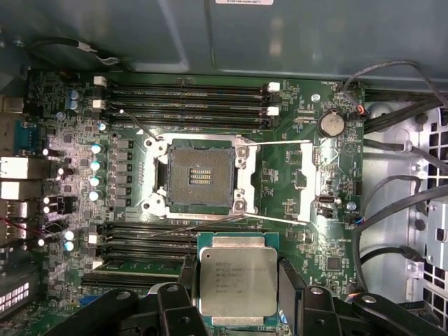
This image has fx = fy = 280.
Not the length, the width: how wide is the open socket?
My estimate is 94mm.
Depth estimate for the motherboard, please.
It's roughly 246mm from the lens.
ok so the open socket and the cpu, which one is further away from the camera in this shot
The open socket is the farther one.
